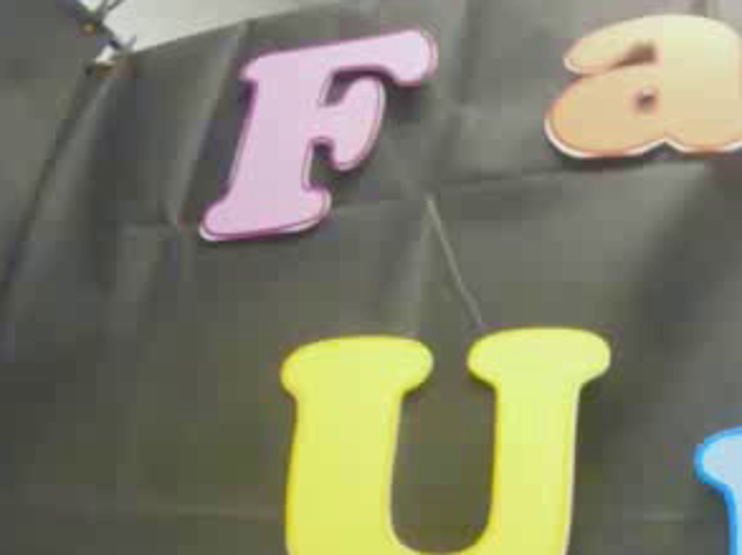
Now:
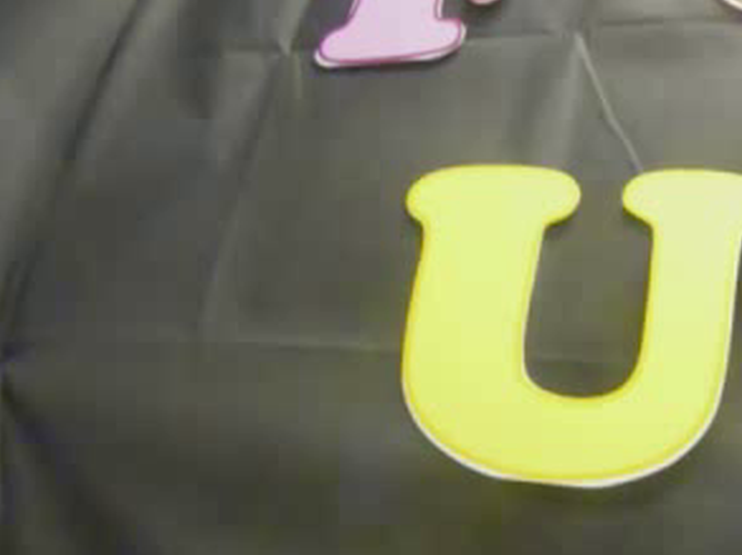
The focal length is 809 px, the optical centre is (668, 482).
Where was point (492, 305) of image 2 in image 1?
[359, 472]
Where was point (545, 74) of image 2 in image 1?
[401, 239]
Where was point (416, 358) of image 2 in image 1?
[297, 525]
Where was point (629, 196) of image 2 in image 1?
[474, 359]
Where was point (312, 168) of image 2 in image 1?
[202, 342]
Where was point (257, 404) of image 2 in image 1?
out of view
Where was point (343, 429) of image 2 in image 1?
out of view
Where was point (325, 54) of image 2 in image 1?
[207, 228]
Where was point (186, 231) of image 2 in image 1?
[97, 403]
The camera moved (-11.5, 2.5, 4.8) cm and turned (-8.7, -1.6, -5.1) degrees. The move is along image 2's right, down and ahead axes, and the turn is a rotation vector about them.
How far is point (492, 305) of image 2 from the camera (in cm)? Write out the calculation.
Match in image 1: (359, 472)
Lens distortion: too large to triangulate
Estimated depth ≈ 71.2 cm
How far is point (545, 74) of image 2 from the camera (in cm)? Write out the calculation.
Match in image 1: (401, 239)
Lens distortion: too large to triangulate
Estimated depth ≈ 71.0 cm
